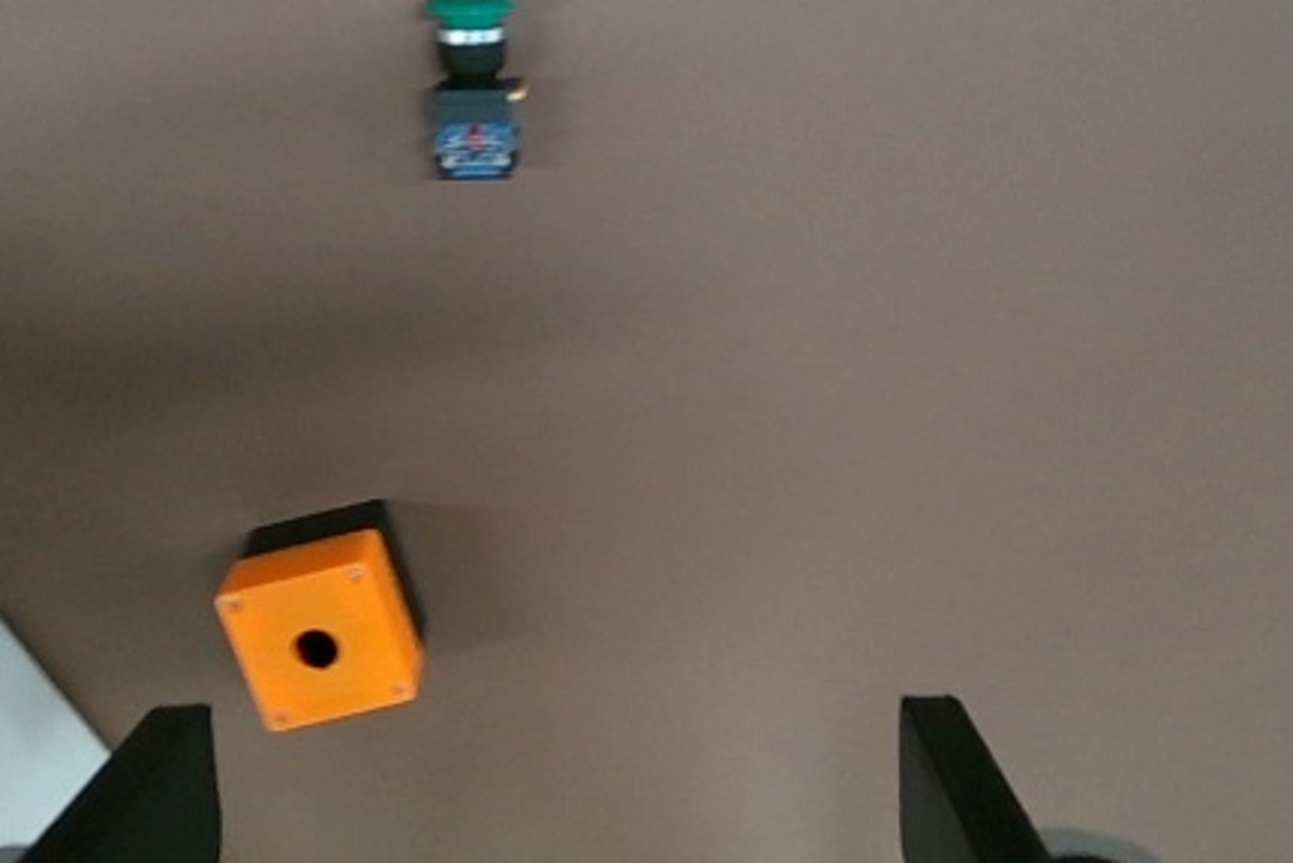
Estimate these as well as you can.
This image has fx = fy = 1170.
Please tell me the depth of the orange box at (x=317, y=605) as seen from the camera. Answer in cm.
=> 53.6 centimeters from the camera.
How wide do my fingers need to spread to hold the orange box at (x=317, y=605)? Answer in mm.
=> About 84 millimeters, judging by the image.
